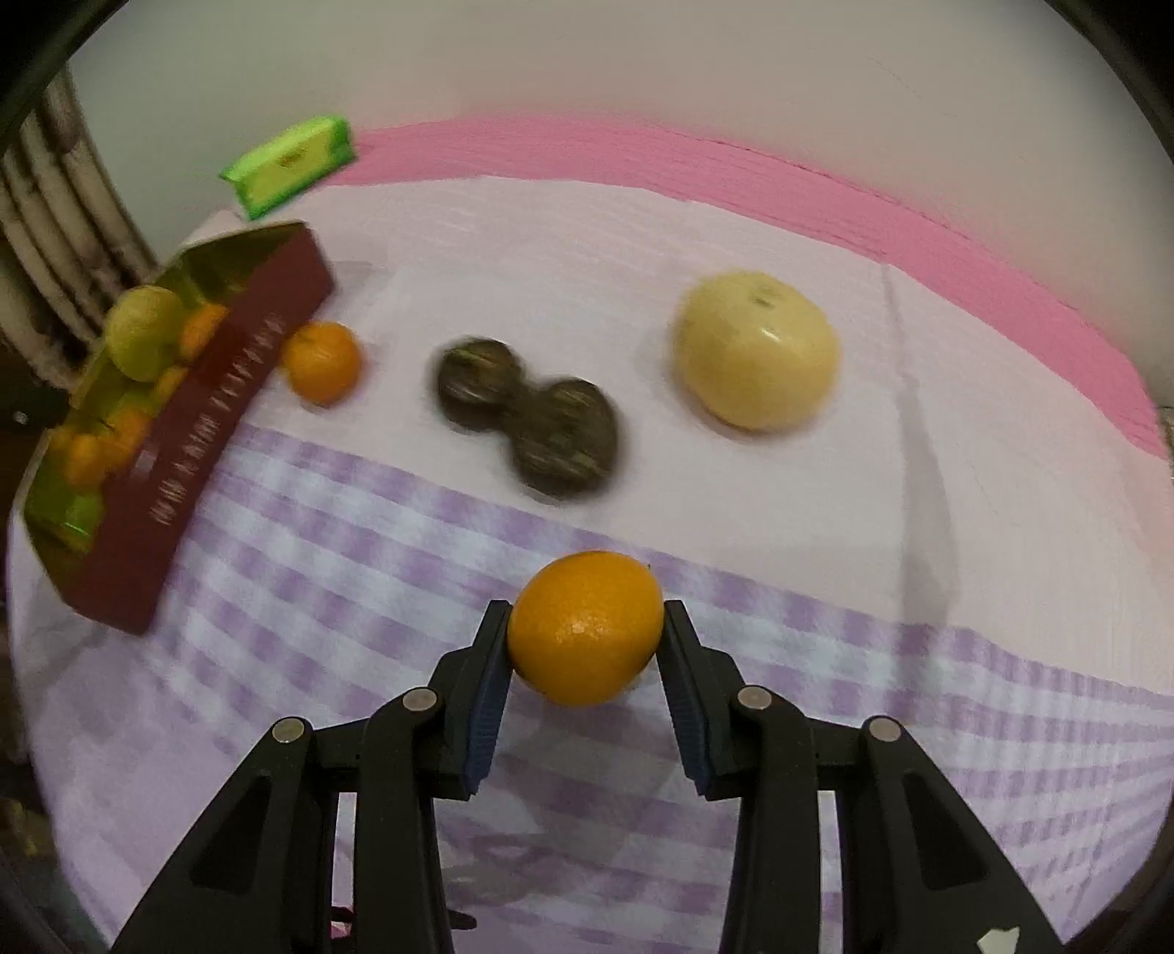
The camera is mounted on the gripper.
1. If you read the photo like a line of English text, does the green tissue pack come after or before the middle?
before
2. If the hand sits mid-frame, which side of it, right or left, has less room to spare because of the green tissue pack?
left
